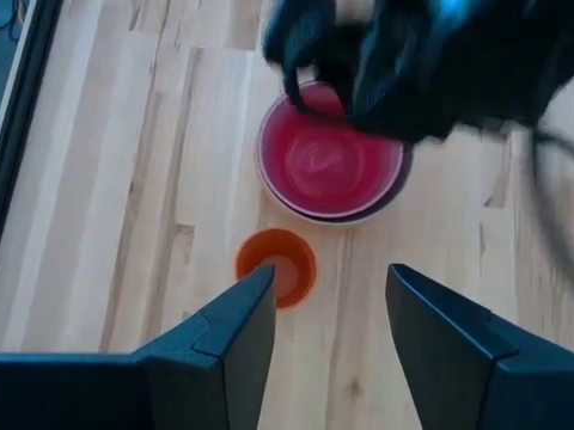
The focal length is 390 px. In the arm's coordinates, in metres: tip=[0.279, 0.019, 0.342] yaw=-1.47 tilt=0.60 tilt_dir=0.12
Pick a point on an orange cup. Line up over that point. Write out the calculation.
Orange cup: at (274, 246)
Spot straight below the gripper: (307, 310)
Offset right in the image ≈ -0.034 m
Offset up in the image ≈ 0.062 m
Image right, in the arm's axes = (cos(yaw), sin(yaw)) = (cos(-1.47), sin(-1.47)) = (0.101, -0.995)
Image up, in the arm's axes = (-sin(yaw), cos(yaw)) = (0.995, 0.101)
Move = offset right · image right + offset up · image up = -0.034 · (0.101, -0.995) + 0.062 · (0.995, 0.101) = (0.058, 0.040) m
Goal = tip + move = (0.279, 0.019) + (0.058, 0.040) = (0.337, 0.059) m
Distance to move = √(0.058² + 0.040²) = 0.070 m
Already lined up (within 0.02 m)? 0.070 ≥ 0.02, so no
